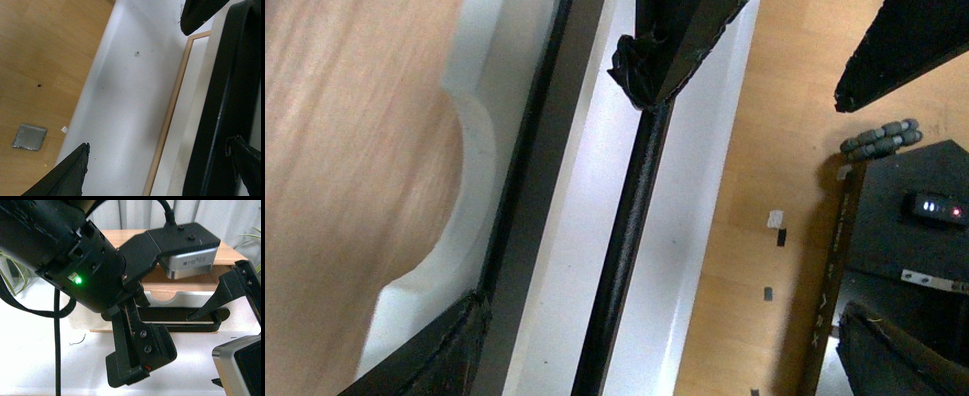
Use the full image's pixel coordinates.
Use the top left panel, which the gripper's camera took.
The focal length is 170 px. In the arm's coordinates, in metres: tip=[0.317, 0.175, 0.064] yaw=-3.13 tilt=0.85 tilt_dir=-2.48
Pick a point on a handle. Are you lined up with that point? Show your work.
Handle: pixel (222, 112)
Where the gripper would land if lowered vertically: (4, 99)
Gap right in the image ≈ 0.035 m
Gap up in the image ≈ 0.019 m, ignoring height (the point only appears below the landing spot because of the viewpoint)
Image right, in the arm's axes = (cos(yaw), sin(yaw)) = (cos(-3.13), sin(-3.13)) = (-1.000, -0.012)
Image up, in the arm's axes = (-sin(yaw), cos(yaw)) = (0.012, -1.000)
Move = gap right × image right + gap up × image up = 0.035 × (-1.000, -0.012) + 0.019 × (0.012, -1.000) = (-0.035, -0.019) m
Target = tip + move = (0.317, 0.175) + (-0.035, -0.019) = (0.282, 0.156) m
Length of the move = √((-0.035)² + (-0.019)²) = 0.040 m
Lined up (within 0.02 m)? 0.040 ≥ 0.02, so no
